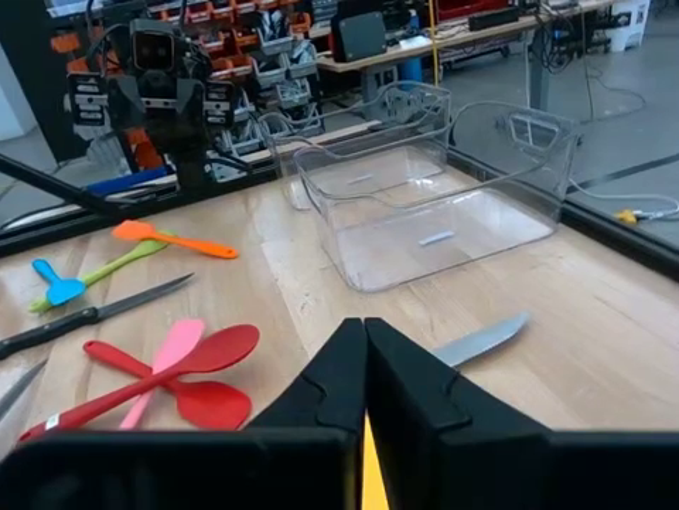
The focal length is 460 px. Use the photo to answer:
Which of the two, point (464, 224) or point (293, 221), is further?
point (293, 221)

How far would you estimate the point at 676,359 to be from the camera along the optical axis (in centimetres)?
31.6

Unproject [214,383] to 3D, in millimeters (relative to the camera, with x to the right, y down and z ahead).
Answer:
(-101, 102, 360)

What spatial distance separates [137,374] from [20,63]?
4603 millimetres

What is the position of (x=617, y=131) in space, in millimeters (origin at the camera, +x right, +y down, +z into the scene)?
(1746, -780, 2958)

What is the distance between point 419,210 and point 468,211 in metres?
0.054

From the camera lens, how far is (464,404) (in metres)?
0.065

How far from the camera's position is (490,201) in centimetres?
45.1

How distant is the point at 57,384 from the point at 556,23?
3.011m

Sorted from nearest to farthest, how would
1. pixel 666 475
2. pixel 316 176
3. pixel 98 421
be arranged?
pixel 666 475 < pixel 98 421 < pixel 316 176

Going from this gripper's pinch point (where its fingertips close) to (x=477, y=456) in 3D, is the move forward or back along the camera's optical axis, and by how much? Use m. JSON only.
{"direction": "back", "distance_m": 0.062}

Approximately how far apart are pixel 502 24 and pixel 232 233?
7.896ft

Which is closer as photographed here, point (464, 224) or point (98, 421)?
point (98, 421)

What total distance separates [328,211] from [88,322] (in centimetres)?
27.9

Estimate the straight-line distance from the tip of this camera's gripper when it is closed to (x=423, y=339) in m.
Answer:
0.274

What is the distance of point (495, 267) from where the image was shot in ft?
1.448

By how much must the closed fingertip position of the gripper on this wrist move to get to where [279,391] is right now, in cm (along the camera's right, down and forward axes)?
(-5.1, 8.5, 23.8)

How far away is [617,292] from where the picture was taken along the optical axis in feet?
1.255

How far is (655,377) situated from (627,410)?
3.8cm

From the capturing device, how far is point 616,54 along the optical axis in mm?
4585

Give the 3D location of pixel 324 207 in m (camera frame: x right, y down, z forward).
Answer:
(-0.015, -0.046, 0.447)

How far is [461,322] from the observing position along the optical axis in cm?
38.2

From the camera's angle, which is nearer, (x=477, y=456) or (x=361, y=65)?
(x=477, y=456)

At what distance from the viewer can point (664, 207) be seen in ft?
6.907

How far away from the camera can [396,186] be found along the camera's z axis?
64.9 centimetres

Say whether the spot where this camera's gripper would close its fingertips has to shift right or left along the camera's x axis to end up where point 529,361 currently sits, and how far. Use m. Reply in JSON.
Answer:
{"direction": "right", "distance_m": 0.132}

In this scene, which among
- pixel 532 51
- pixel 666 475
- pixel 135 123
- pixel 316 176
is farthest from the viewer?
pixel 532 51
